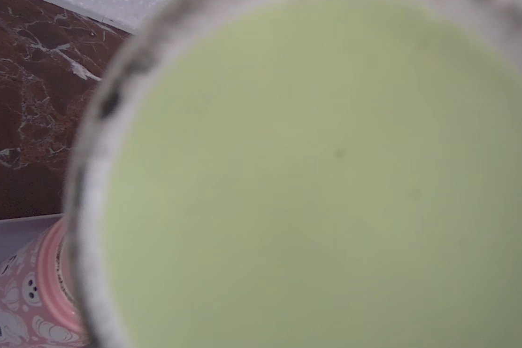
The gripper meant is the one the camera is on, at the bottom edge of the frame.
Query: Give me the side offset to the pink mug, measured from the fingertips. In mm, please. Number only. Positive means right.
Result: -168
Query: How far ahead, along the approach direction, is the pink mug from the gripper fingers in mm? Number only.
Result: 76
